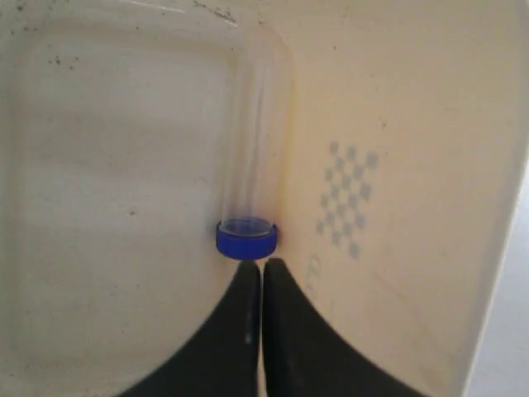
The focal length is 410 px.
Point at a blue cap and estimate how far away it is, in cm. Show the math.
Pixel: (235, 247)
Endpoints: (217, 240), (277, 243)
Size in pixels = √((277 − 217)² + (243 − 240)²) = 60 px
Actual size ≈ 3.4 cm
Depth = focal length × actual size / size in pixels = 410 × 3.4 / 60 = 23.2 cm
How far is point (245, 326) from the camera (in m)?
0.08
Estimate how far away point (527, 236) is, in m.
0.34
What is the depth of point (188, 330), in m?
0.25
